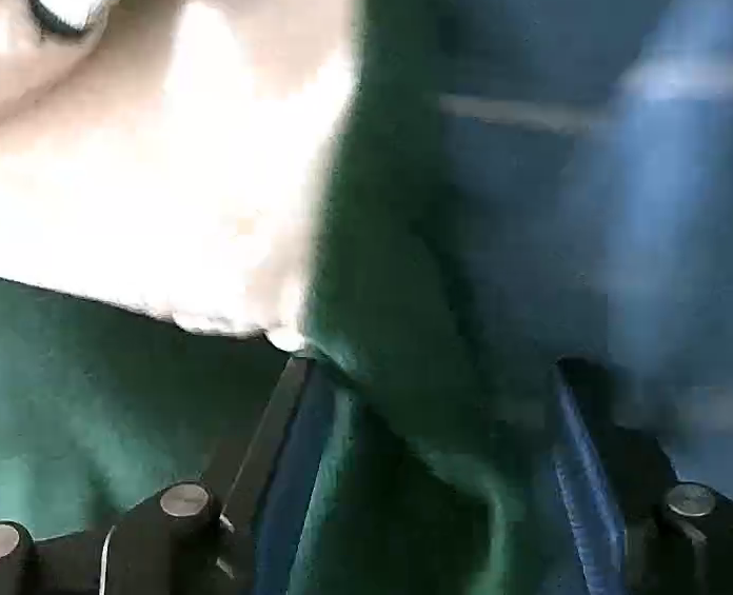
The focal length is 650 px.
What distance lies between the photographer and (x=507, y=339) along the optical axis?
0.098m

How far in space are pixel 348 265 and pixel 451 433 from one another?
0.099ft

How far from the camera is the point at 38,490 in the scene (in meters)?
0.124

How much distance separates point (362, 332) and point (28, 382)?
0.079 metres

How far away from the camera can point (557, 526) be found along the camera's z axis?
0.321 ft

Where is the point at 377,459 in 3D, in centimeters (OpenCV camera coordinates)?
(0.1, 2.7, 10.7)

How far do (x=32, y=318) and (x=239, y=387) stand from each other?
5.1 cm

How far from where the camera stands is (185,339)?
11.7 centimetres

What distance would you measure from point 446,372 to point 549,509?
2.8 cm

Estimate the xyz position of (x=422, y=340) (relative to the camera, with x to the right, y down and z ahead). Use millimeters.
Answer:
(8, 7, 98)

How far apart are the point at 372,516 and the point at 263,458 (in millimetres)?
27

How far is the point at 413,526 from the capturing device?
0.105m

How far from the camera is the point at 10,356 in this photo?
12.8cm

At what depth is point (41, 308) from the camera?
12.6 centimetres

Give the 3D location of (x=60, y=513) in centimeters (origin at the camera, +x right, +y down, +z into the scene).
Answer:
(-6.4, 4.6, 12.0)

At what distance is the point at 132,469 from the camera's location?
0.117m

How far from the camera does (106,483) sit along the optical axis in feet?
0.388

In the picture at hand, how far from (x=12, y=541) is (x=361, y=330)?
0.059m
